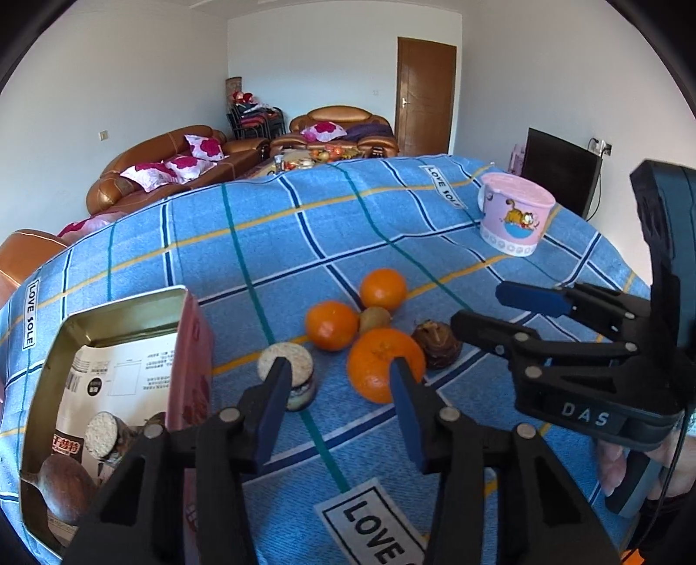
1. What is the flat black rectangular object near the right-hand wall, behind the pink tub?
It looks like a television or monitor screen.
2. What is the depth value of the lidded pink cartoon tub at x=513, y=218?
Approximately 0.255 m.
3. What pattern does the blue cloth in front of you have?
Plaid, with crossing stripes
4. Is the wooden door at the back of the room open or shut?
The wooden door is shut.
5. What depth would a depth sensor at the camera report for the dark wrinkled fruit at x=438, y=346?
About 0.163 m from the camera.
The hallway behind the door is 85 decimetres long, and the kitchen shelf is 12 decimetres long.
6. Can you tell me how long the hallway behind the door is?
The hallway behind the door is 85 decimetres long.
